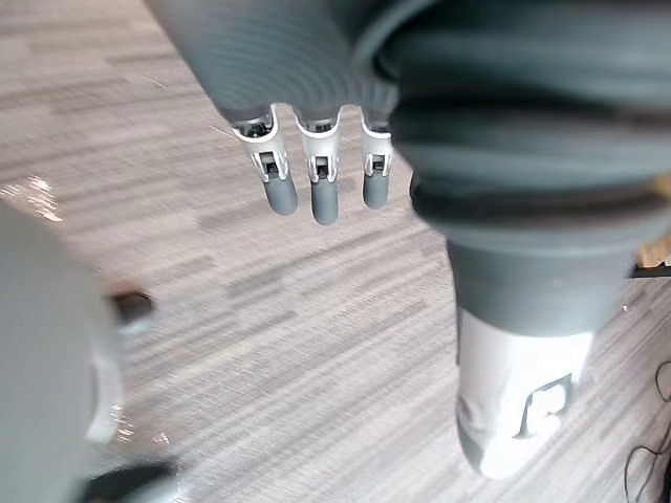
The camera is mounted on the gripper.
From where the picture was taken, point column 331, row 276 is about 61.9 cm away.
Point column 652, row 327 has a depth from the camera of 112.6 cm.
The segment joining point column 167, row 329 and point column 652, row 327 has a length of 151.5 cm.
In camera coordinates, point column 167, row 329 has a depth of 49.4 cm.
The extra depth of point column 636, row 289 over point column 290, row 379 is 53.6 cm.
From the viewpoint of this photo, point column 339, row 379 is 60.2 cm away.
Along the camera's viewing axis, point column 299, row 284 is 58.9 cm out.
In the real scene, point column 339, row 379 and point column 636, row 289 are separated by 114.4 cm, point to point.
